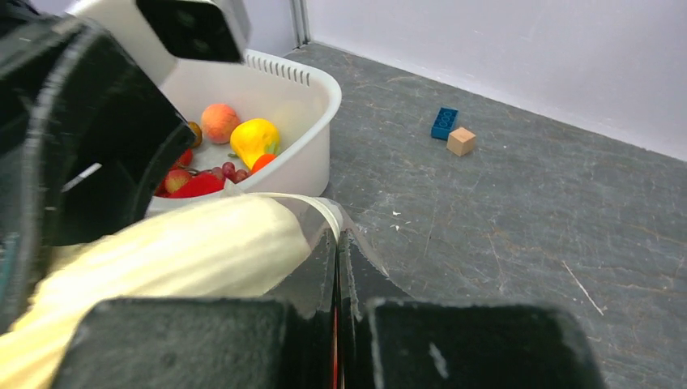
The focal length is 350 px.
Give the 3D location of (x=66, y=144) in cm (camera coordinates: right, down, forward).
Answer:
(-10.3, -1.9, 13.0)

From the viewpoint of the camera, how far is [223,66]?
0.554 meters

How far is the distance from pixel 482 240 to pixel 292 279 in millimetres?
403

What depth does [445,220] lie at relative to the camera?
1.539 feet

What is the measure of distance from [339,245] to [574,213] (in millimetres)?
464

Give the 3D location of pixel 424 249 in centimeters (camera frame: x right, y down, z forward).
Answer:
(10.4, 6.7, 44.0)

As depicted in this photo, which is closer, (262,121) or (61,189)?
(61,189)

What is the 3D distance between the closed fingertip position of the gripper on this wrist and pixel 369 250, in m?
0.301

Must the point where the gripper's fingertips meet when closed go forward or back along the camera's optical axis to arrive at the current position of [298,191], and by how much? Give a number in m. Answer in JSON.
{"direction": "forward", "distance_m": 0.284}

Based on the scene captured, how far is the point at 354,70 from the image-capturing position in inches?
30.45

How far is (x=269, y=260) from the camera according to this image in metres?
0.135

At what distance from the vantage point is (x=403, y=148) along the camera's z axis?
22.75 inches

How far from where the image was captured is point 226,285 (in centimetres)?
12.5

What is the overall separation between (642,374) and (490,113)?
17.37 inches

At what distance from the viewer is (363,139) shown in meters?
0.602

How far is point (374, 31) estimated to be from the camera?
0.793 m

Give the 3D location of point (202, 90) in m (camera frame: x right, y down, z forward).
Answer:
(-0.234, -0.177, 0.585)

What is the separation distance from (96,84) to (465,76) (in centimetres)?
69.4

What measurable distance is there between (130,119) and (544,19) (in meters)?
0.639

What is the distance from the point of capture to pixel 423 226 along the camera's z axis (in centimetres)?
46.6

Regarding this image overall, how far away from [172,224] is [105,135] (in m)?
0.057

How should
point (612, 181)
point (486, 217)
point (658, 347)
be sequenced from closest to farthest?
1. point (658, 347)
2. point (486, 217)
3. point (612, 181)

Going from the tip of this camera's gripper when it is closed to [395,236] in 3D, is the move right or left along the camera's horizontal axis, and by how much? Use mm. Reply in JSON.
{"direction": "right", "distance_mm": 72}

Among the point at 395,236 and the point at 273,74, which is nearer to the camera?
the point at 395,236

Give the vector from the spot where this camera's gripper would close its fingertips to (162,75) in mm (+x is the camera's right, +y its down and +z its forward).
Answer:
(-94, -80, 35)

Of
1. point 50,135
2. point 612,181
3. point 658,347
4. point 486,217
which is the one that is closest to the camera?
point 50,135
